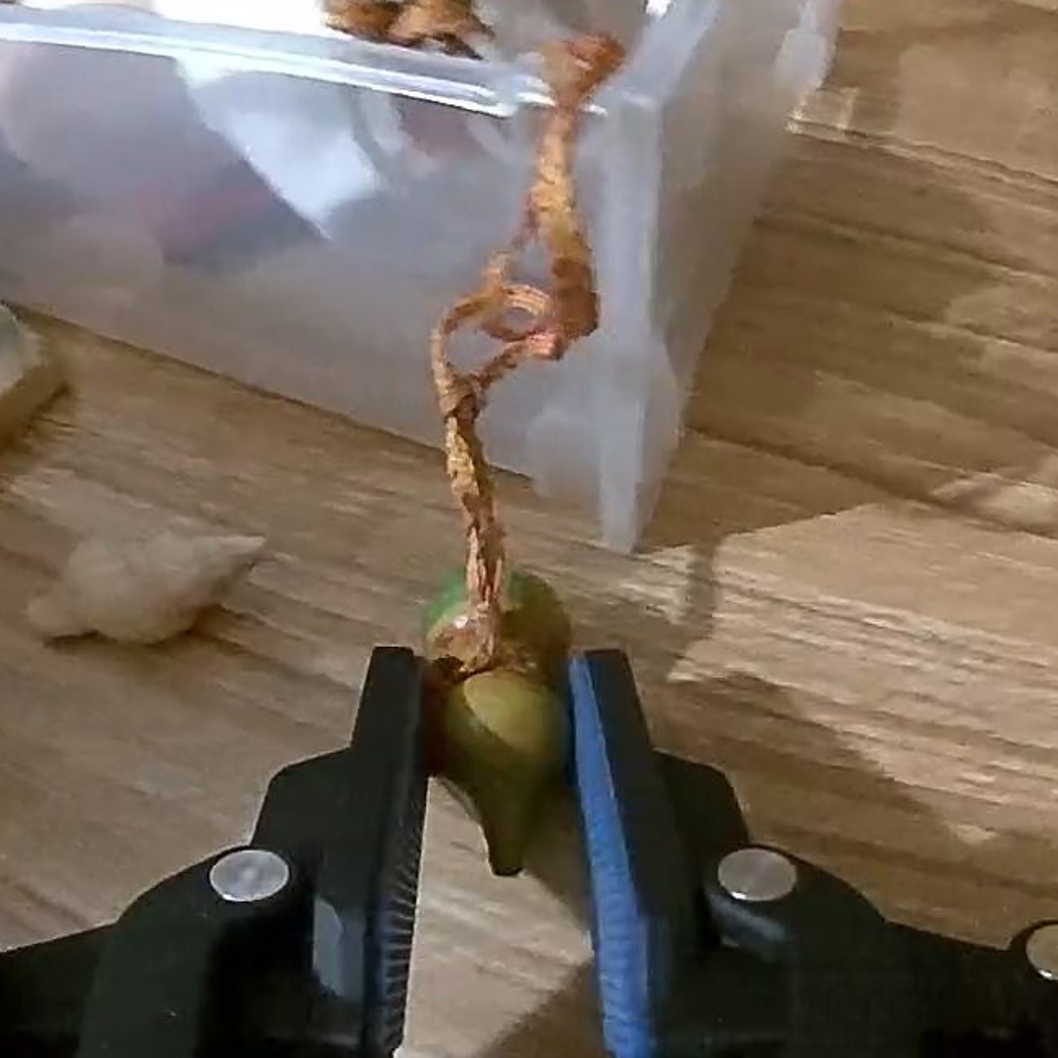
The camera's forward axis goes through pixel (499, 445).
camera frame is x right, y up, z backward. where is the seashell, in inches?
-1.9, -0.9, -5.4

What is the 3D position of the small green pendant relative to the camera, given as x, y, z in inches with axes x right, y up, z backward?
0.0, -1.3, -4.1

